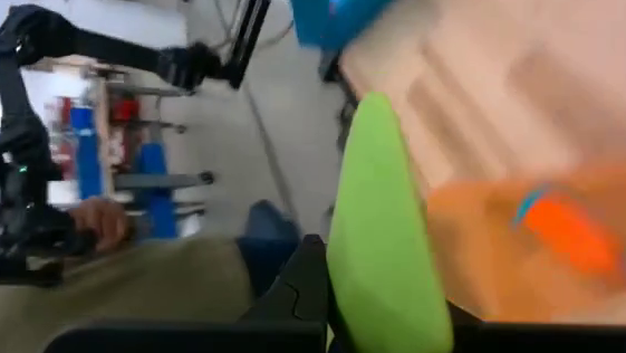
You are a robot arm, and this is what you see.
**Checking: how far is the orange utensil at [570, 236] from my camera right now? Answer in centimetres. Number only.**
26.4

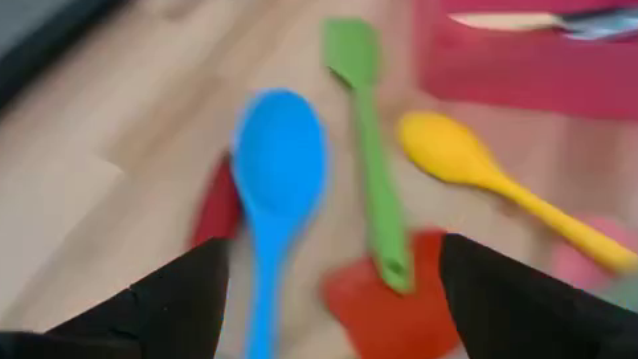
**Checking: how far is the green spatula at [363, 138] from my camera right now? Answer in centimetres. Number only.**
27.2

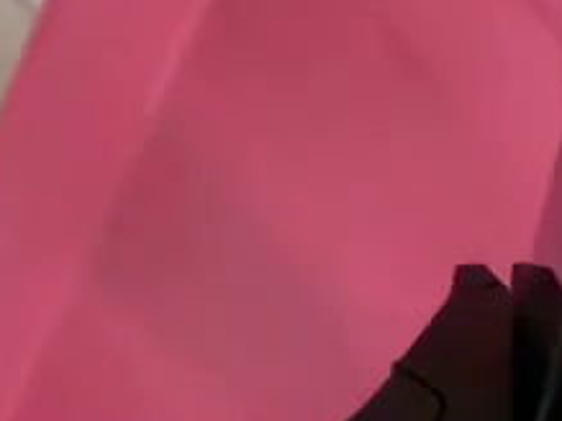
**Checking: how far is the point at [332, 157] from my camera right now? Answer in centimetres. Number only.**
17.3

